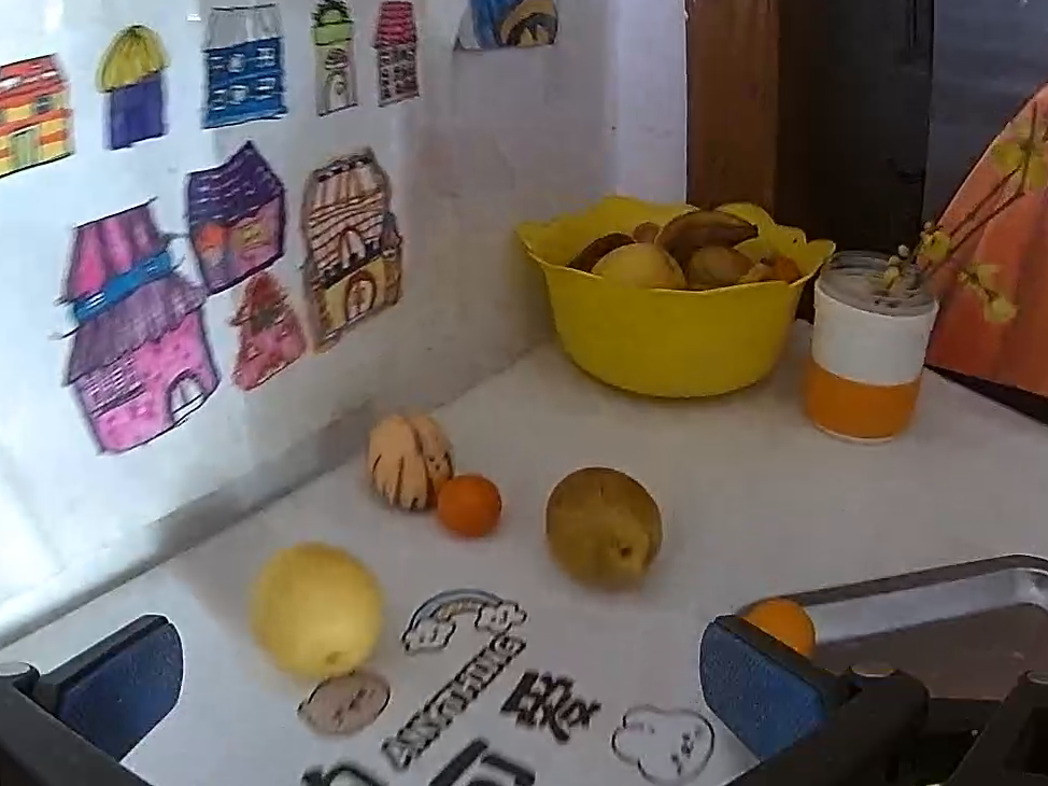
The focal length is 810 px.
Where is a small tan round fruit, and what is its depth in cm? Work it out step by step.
Position in the image: (602, 520)
Opposite edges: (604, 468), (604, 588)
Size in pixels = 588 - 468 = 120 px
Physical size ~ 5.6 cm
Distance = focal length * physical size / size in pixels = 810 * 5.6 / 120 = 37.8 cm
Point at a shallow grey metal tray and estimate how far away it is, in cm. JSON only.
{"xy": [983, 621], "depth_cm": 31.4}
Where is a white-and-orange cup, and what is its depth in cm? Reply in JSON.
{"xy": [871, 335], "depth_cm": 43.4}
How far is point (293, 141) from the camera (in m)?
0.39
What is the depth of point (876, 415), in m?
0.46
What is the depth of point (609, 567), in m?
0.36
